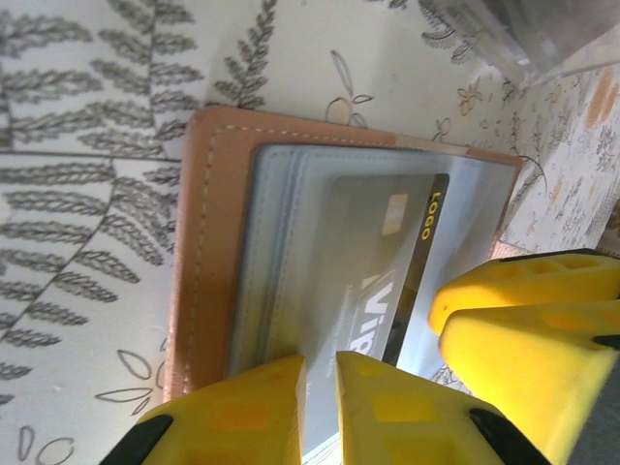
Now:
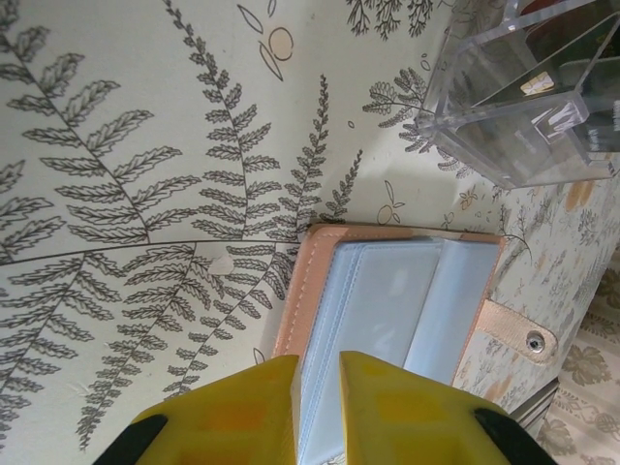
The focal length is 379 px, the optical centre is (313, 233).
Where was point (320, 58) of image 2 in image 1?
out of view
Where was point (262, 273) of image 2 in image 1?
[94, 220]
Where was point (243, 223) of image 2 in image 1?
[4, 113]
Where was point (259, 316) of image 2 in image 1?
[112, 297]
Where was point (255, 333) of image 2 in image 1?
[117, 326]
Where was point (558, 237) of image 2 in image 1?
[576, 161]
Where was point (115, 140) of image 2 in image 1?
out of view
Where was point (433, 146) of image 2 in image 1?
[413, 0]
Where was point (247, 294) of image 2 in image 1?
[69, 260]
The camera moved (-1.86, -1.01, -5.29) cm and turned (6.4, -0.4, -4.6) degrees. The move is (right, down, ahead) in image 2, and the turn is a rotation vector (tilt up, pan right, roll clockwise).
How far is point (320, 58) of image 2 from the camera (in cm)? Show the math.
Same point in image 1: out of view, so can't triangulate
Estimated depth ≈ 10.1 cm
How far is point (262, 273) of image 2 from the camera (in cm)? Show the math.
Same point in image 1: (94, 220)
Lens distortion: small
Without the rotation = (94, 220) rotated by (-6.4, 0.4, 4.6) degrees = (98, 245)
Disparity in x = 98 − 262 = -164 px
Pixels from centre = 98 − 313 = -215 px
Depth = (focal length × move right − pixels from centre × move ahead) / disparity = (379 × (-1.86) − (-215) × (-5.29)) / (-164) = (-704.94 − 1137.35) / (-164) = -1842.29 / (-164) = 11.2 cm
